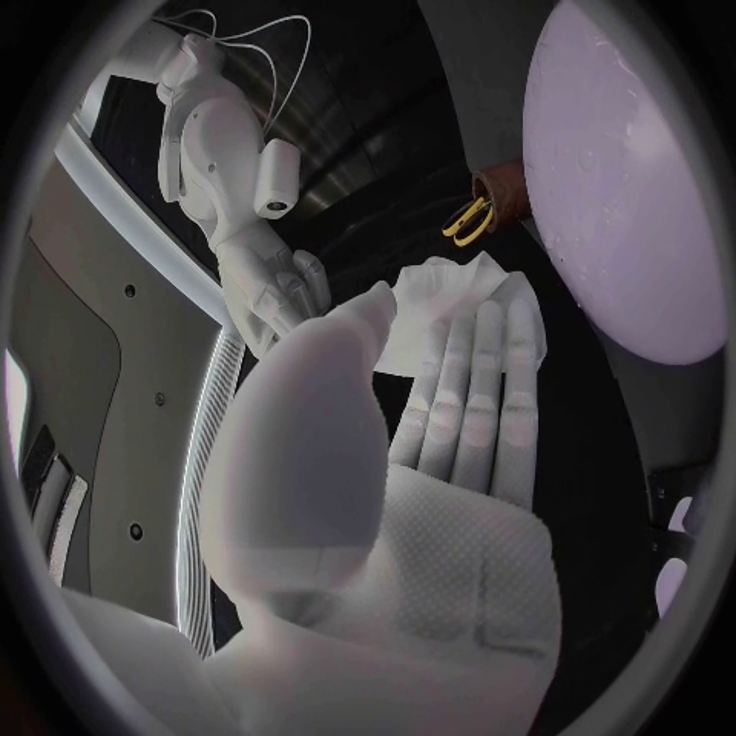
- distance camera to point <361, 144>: 32 in
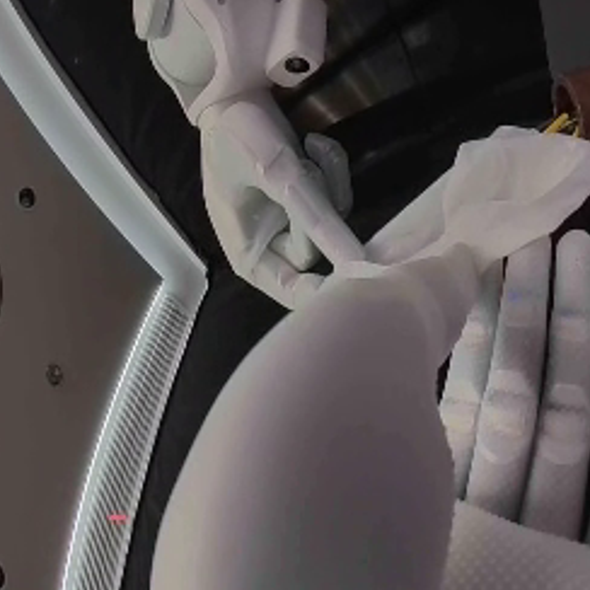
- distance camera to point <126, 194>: 57 in
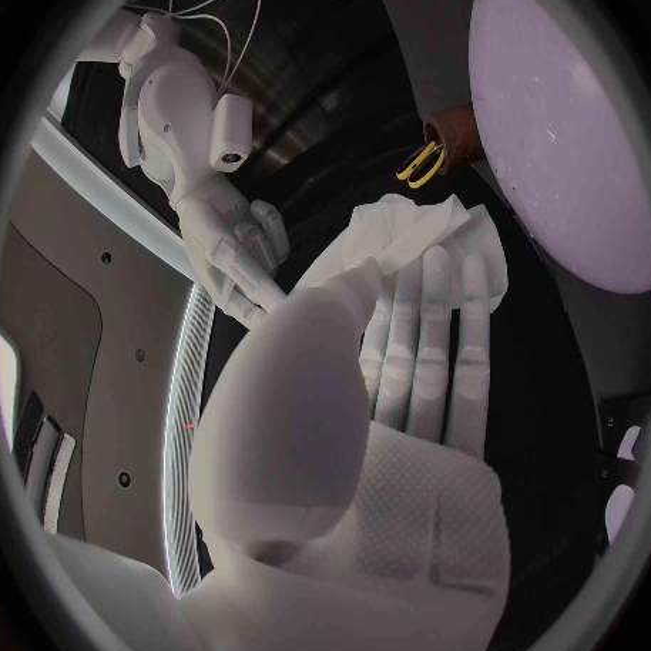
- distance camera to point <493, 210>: 10 in
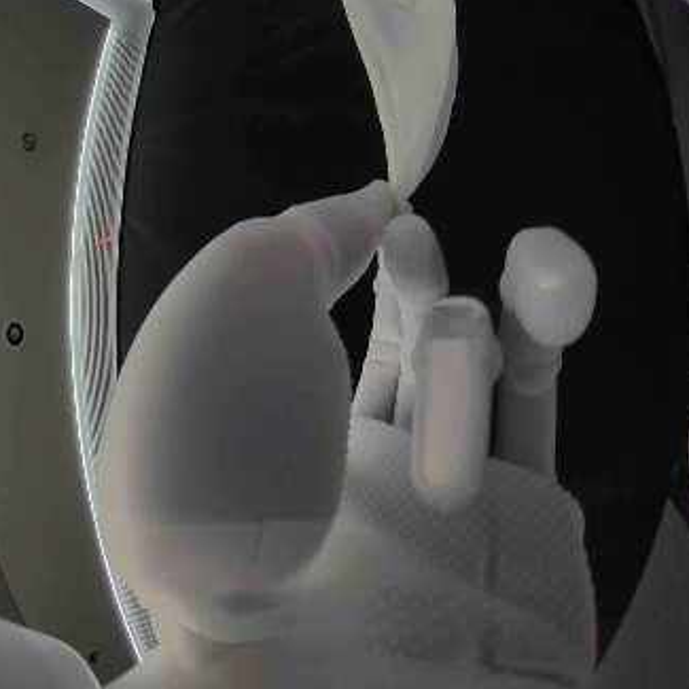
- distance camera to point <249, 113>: 27 in
